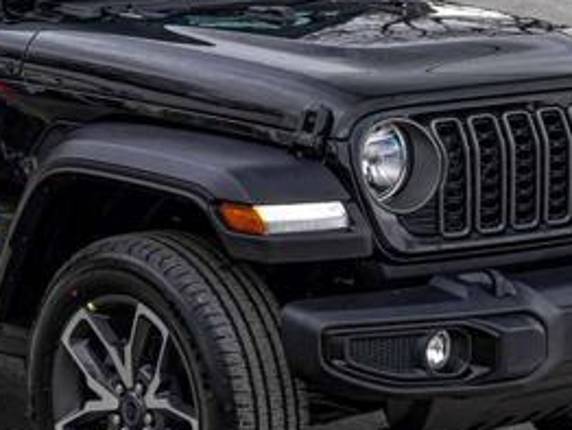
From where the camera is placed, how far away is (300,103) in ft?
16.9

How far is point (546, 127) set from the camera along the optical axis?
17.8 ft

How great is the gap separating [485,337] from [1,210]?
4.69ft

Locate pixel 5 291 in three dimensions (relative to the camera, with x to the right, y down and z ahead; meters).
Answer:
(-0.71, 0.19, 5.81)

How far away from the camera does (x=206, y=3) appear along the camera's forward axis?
6.15 metres

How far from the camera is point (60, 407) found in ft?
18.3

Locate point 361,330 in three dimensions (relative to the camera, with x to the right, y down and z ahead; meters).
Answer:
(0.16, 0.25, 4.99)

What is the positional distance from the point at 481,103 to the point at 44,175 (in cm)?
107

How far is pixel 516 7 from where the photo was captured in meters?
18.2

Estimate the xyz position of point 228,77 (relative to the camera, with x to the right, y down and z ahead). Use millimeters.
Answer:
(-134, -318, 5310)

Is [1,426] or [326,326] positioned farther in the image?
[1,426]

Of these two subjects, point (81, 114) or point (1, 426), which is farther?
point (1, 426)

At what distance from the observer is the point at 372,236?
513 cm

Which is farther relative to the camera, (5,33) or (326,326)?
(5,33)

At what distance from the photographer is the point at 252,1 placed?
20.5 ft

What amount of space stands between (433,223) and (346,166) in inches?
10.4

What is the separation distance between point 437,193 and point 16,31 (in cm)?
129

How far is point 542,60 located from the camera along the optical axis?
5559mm

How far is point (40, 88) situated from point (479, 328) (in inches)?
52.9

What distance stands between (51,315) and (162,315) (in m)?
0.41

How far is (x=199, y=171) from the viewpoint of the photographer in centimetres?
511
